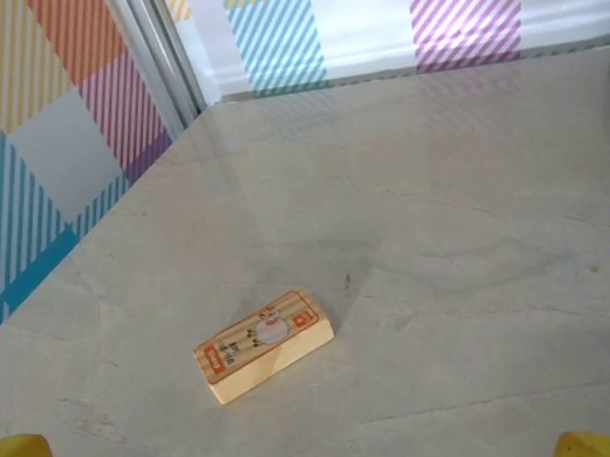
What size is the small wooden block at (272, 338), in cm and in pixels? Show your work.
Physical span ≈ 5.9 cm
Edge pixels: (206, 378), (321, 309)
Apparent span = √((321 - 206)² + (378 - 309)²) = 134 px
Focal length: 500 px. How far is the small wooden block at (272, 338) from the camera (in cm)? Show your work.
Depth = focal length × physical span / apparent span = 500 × 5.9 / 134 = 22.0 cm
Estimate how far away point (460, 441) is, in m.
0.175
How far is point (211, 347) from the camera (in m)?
0.226
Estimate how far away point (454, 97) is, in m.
0.377
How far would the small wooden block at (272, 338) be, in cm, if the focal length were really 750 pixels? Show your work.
Depth = focal length × physical span / apparent span = 750 × 5.9 / 134 = 33.0 cm
